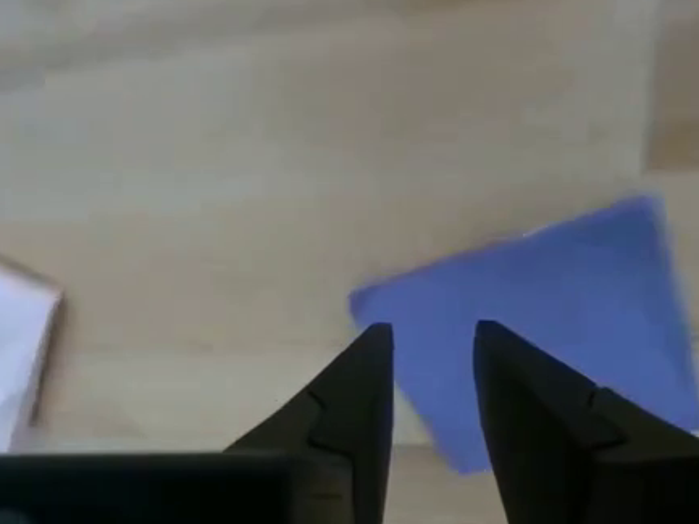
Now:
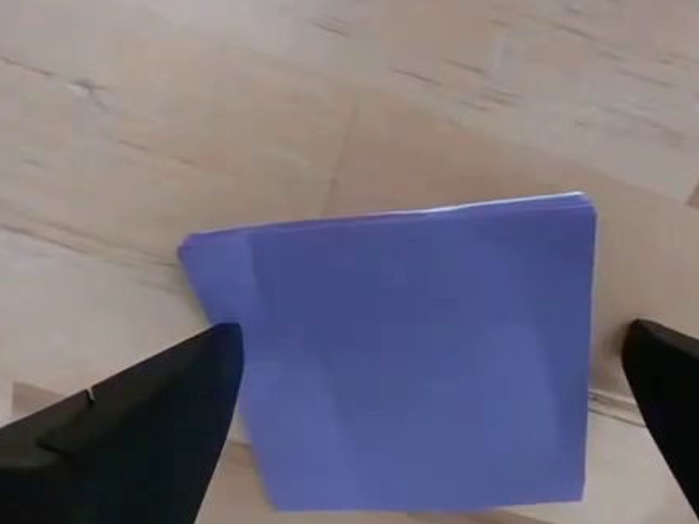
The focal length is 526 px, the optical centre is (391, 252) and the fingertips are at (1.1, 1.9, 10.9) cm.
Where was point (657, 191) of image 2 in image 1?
[616, 174]
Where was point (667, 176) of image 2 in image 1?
[615, 161]
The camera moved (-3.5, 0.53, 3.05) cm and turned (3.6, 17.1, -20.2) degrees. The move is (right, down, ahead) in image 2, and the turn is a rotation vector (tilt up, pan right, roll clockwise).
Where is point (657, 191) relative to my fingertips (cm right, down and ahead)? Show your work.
In image 1: (616, 174)
Lens distortion: small
With the camera's turn undone = (616, 174) rotated by (-3.6, -17.1, 20.2) degrees = (455, 261)
Parallax in x = 455 − 657 = -202 px
Pixels from centre = 455 − 391 = 64 px
Depth = (focal length × move right − pixels from centre × move ahead) ÷ parallax = (526 × (-3.5) − 64 × 3.05) ÷ (-202) = (-1841 − 195.2) ÷ (-202) = -2036.2 ÷ (-202) = 10.1 cm
Right of the camera = (x − centre x) × depth ÷ focal length = (657 − 391) × 10.1 ÷ 526 = 5.1 cm
Down from the camera = (y − centre y) × depth ÷ focal length = (191 − 252) × 10.1 ÷ 526 = -1.2 cm
From the fingertips = (right, down, depth) − fingertips = (5.1, -1.2, 10.1) − (1.1, 1.9, 10.9) = (4.0, -3.1, -0.8) cm
Would closing now pinch that exact spot? no
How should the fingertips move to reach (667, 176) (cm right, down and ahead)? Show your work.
In image 1: (615, 161)
Lens distortion: small
With the camera's turn undone = (615, 161) rotated by (-3.6, -17.1, 20.2) degrees = (458, 250)
Parallax in x = 458 − 667 = -209 px
Pixels from centre = 458 − 391 = 67 px
Depth = (focal length × move right − pixels from centre × move ahead) ÷ parallax = (526 × (-3.5) − 67 × 3.05) ÷ (-209) = (-1841 − 204.35) ÷ (-209) = -2045.35 ÷ (-209) = 9.8 cm
Right of the camera = (x − centre x) × depth ÷ focal length = (667 − 391) × 9.8 ÷ 526 = 5.1 cm
Down from the camera = (y − centre y) × depth ÷ focal length = (176 − 252) × 9.8 ÷ 526 = -1.4 cm
From the fingertips = (right, down, depth) − fingertips = (5.1, -1.4, 9.8) − (1.1, 1.9, 10.9) = (4.0, -3.3, -1.1) cm
Would closing now pinch that exact spot? no
